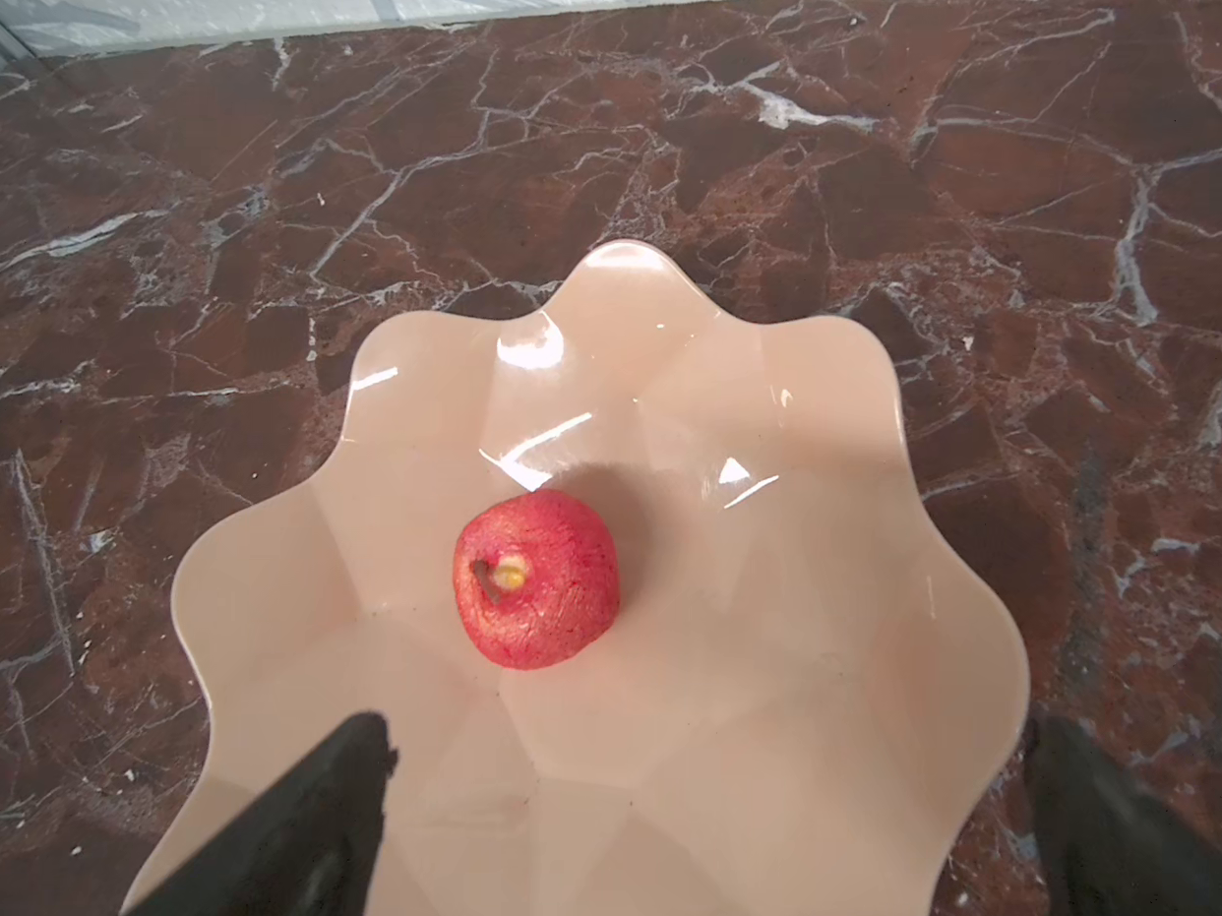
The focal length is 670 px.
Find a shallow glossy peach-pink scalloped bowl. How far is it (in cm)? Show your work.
Location: (850, 404)
Opposite edges: (189, 549), (1030, 678)
Span in the image = sqrt((1030 - 189)^2 + (678 - 549)^2) = 851 px
Actual span: about 25.5 cm
Distance from the camera = focal length * actual span / span in the image = 670 * 25.5 / 851 = 20.1 cm
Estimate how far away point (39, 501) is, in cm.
33.3
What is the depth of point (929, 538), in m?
0.20
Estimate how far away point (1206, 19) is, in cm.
34.7
